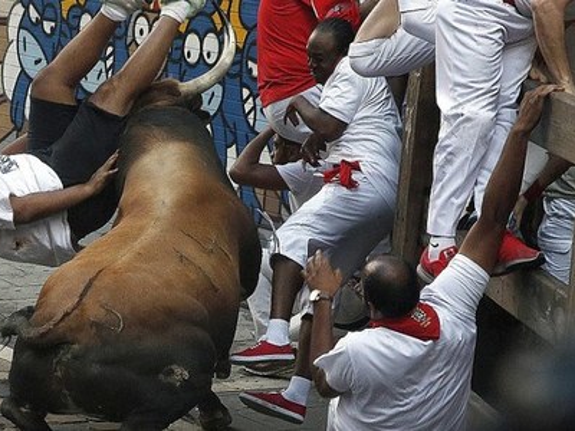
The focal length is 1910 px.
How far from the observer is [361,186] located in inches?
375

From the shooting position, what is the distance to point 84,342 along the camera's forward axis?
25.2 feet

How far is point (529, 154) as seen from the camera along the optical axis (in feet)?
26.3

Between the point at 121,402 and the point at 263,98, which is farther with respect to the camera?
the point at 263,98

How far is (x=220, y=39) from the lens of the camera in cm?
1347

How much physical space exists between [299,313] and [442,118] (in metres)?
2.32

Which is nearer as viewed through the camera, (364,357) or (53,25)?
(364,357)

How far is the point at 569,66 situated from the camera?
795cm

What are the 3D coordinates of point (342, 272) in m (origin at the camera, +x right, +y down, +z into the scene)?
(0.28, 0.29, 9.63)

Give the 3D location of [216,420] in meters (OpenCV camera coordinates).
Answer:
(-0.34, 0.97, 8.99)

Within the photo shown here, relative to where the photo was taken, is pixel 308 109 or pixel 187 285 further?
pixel 308 109

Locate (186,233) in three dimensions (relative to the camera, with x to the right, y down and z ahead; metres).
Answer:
(-0.44, 0.08, 8.29)

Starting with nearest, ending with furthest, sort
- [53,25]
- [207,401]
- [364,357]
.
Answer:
[364,357] < [207,401] < [53,25]

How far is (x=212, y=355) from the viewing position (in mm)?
8002

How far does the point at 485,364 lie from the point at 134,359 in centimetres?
183

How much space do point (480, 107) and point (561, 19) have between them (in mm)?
475

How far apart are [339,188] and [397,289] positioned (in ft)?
7.65

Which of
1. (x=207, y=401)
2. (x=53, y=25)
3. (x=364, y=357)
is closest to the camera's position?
(x=364, y=357)

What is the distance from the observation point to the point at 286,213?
12.9 m

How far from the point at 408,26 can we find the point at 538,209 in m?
0.97

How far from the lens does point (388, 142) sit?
9.60 m

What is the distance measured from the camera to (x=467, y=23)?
785cm

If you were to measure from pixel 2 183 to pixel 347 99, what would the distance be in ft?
5.87
